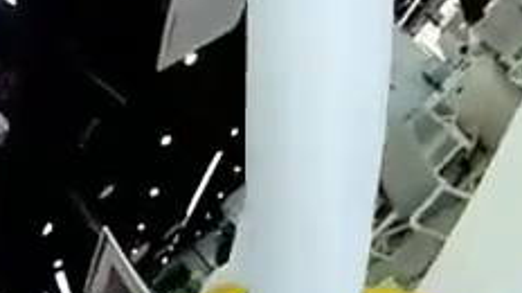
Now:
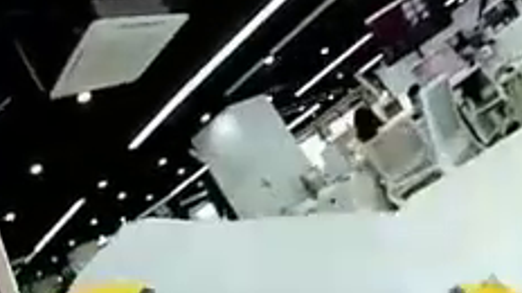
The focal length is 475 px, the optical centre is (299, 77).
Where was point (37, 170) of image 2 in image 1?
[167, 140]
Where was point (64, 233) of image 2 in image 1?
[210, 189]
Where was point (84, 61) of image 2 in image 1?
[179, 27]
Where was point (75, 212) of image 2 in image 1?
[216, 167]
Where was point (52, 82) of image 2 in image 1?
[155, 56]
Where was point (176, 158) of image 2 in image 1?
hidden
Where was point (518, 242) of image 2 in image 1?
out of view
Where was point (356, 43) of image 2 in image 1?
out of view
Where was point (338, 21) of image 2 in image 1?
out of view
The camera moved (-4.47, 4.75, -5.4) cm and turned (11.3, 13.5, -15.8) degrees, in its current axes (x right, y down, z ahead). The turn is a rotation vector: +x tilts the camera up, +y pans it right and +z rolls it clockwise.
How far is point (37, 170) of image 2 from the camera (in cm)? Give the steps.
Same point in image 1: (167, 140)
Lens distortion: too large to triangulate
Depth by eye ≈ 451.9 cm
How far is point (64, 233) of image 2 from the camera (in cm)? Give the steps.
Same point in image 1: (210, 189)
Lens distortion: too large to triangulate
Depth by eye ≈ 452.7 cm
